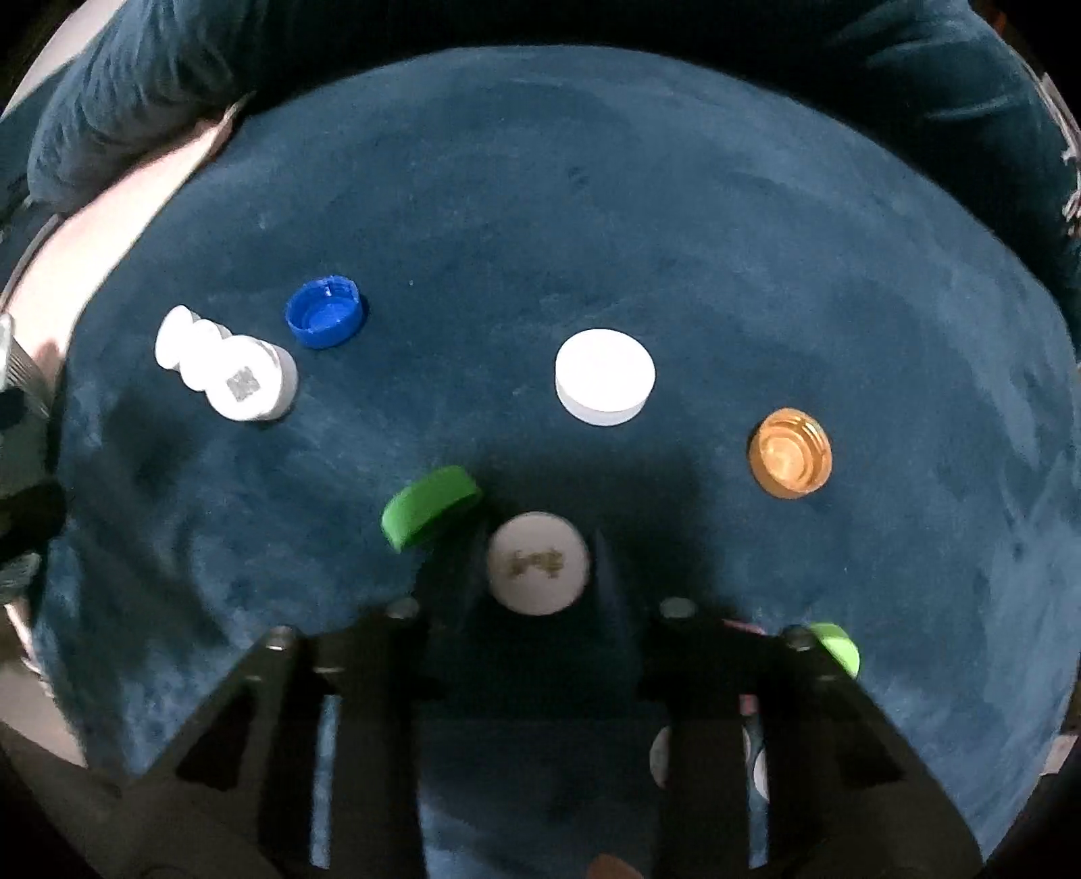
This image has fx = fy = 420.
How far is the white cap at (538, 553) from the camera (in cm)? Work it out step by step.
Real size: about 3.2 cm
Edges: (538, 512), (538, 615)
Apparent size = 615 - 512 = 103 px
Distance = focal length * real size / apparent size = 420 * 3.2 / 103 = 13.0 cm
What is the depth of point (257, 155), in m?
0.234
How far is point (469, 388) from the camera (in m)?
0.149
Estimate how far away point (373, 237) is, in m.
0.182
